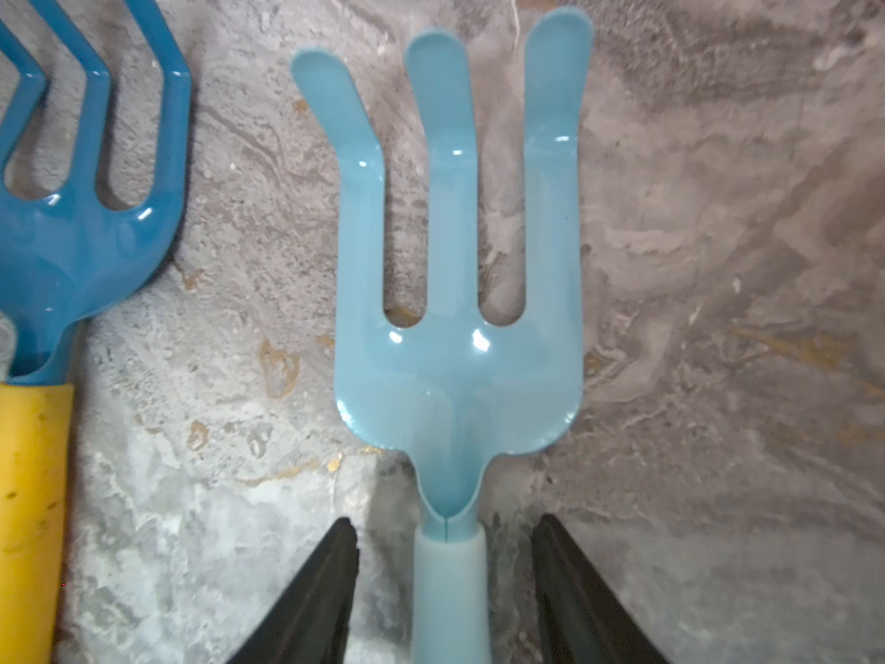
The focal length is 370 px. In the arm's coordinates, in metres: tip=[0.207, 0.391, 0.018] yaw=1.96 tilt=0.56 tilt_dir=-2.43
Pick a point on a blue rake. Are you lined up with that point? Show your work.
Blue rake: at (456, 390)
Where the gripper would land: (450, 539)
Offset right in the picture: about 0.001 m
Offset up in the picture: about 0.035 m
Picture right, in the arm's axes = (cos(yaw), sin(yaw)) = (cos(1.96), sin(1.96)) = (-0.379, 0.925)
Picture up, in the arm's axes = (-sin(yaw), cos(yaw)) = (-0.925, -0.379)
Move = offset right * picture right + offset up * picture up = 0.001 * (-0.379, 0.925) + 0.035 * (-0.925, -0.379) = (-0.033, -0.012) m
New position = tip + move = (0.207, 0.391) + (-0.033, -0.012) = (0.174, 0.379) m
Length of the move = sqrt((-0.033)^2 + (-0.012)^2) = 0.035 m
Lined up (within 0.02 m)? 0.035 >= 0.02, so no
